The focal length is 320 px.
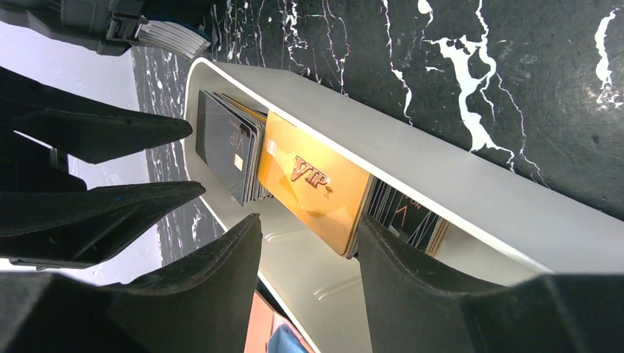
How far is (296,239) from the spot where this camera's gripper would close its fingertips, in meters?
0.07

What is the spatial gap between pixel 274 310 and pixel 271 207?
0.481ft

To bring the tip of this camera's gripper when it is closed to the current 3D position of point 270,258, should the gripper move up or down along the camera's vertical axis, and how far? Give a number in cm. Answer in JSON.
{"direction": "down", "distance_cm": 3.0}

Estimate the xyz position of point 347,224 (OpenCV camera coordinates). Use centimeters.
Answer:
(1.7, 2.1, 15.0)

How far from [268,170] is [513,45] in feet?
0.47

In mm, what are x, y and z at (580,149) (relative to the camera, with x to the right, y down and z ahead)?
(111, -12, 131)

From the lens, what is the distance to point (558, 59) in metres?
0.13

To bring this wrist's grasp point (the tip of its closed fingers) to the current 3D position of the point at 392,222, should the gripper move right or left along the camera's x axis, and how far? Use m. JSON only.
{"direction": "right", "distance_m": 0.040}

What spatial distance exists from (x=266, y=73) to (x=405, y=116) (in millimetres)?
103

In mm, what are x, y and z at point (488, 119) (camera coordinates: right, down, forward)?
(87, -30, 157)

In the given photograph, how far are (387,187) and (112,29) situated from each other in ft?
1.15

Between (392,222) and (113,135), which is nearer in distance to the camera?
(392,222)

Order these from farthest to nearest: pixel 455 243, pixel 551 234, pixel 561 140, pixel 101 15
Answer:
1. pixel 101 15
2. pixel 455 243
3. pixel 561 140
4. pixel 551 234

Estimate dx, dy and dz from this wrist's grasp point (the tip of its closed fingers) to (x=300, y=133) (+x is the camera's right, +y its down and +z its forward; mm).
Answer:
(-4, -44, 21)

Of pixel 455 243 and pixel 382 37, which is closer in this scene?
pixel 455 243

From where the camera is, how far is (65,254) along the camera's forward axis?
174mm

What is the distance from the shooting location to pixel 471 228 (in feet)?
0.30

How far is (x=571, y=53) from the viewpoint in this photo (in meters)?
0.13

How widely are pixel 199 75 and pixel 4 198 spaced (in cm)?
14.5

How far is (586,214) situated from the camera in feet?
0.39

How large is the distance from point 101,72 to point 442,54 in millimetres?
733

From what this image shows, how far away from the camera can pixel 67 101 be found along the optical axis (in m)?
0.17

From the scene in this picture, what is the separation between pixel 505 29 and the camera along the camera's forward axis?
0.15 metres

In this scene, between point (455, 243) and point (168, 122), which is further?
point (168, 122)

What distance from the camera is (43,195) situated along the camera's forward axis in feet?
0.48

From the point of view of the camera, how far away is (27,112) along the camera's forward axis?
0.16m

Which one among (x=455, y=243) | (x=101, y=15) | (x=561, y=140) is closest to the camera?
(x=561, y=140)
